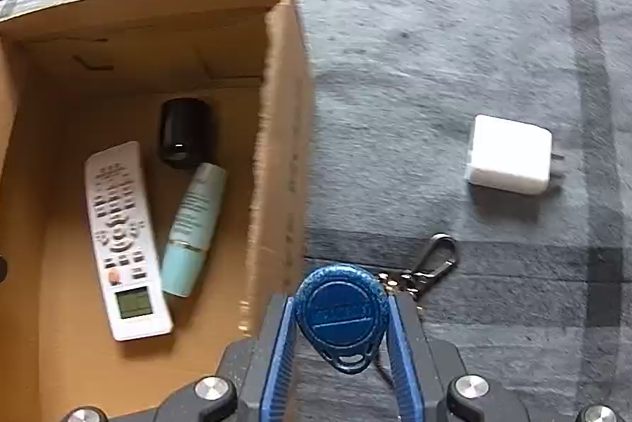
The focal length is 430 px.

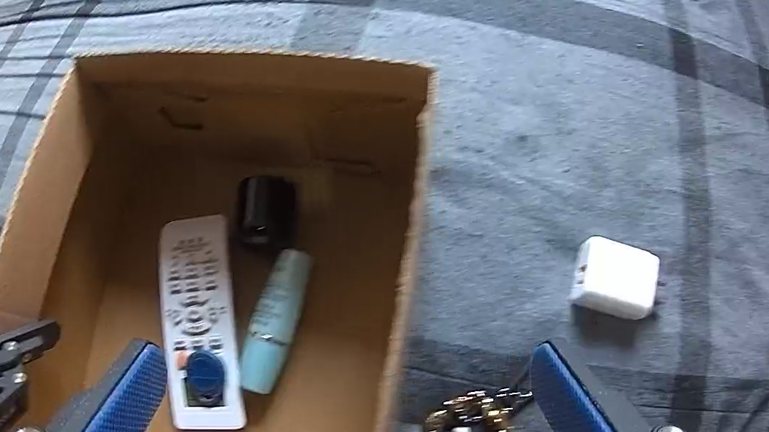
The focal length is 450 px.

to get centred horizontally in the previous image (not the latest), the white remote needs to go right.
